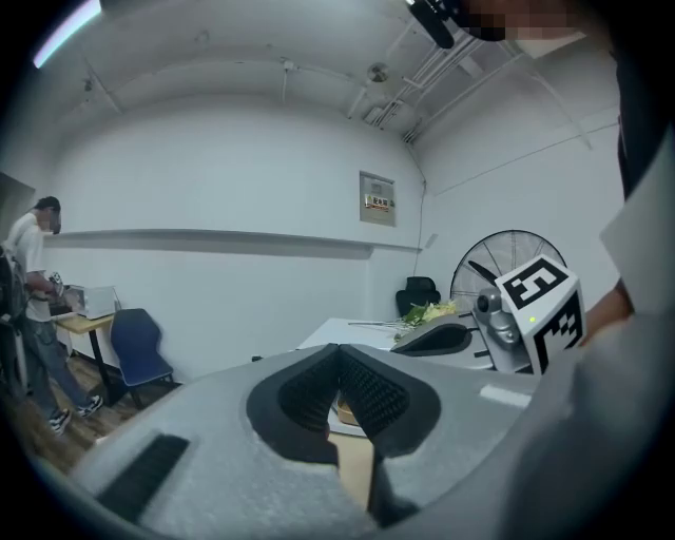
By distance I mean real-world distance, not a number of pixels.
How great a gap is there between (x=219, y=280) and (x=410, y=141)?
2.858 metres

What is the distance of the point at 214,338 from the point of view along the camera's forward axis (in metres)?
1.114

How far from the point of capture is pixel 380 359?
0.262 feet

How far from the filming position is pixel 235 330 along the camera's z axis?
1.191 meters

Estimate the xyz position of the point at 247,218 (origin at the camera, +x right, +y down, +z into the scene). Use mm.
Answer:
(-717, -392, 1134)

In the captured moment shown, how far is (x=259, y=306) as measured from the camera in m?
1.280

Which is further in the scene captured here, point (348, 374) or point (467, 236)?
point (467, 236)

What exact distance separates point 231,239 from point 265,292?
1.764 ft

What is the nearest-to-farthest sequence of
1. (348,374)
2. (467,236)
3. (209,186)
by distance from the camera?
(348,374) → (209,186) → (467,236)

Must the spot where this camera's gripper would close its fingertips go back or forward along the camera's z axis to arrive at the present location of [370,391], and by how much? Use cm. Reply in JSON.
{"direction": "back", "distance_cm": 3.7}

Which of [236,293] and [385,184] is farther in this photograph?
[385,184]

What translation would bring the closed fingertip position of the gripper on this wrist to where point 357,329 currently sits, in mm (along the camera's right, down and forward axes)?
(51, 136, 359)

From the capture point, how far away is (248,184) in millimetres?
1130

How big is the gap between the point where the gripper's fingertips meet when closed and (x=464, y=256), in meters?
1.126

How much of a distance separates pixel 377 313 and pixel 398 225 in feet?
3.238

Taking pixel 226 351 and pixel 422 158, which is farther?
pixel 422 158

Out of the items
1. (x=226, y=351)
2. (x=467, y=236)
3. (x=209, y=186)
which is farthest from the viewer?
(x=467, y=236)

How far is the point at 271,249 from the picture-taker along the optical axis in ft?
4.337

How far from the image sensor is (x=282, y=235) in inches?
50.09

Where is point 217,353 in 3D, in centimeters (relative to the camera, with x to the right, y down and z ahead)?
(-106.6, 76.4, 111.6)

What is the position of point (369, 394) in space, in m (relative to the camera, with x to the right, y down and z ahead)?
(0.017, 0.070, 0.073)

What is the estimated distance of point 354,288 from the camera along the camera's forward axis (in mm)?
1604

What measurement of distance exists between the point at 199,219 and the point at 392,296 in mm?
1942

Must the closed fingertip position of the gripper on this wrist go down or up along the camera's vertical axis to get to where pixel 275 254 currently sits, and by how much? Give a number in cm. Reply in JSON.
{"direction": "up", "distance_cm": 17.1}

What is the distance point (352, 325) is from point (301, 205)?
112.6 cm

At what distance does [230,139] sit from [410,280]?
224.7 cm

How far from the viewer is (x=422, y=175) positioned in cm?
178.7
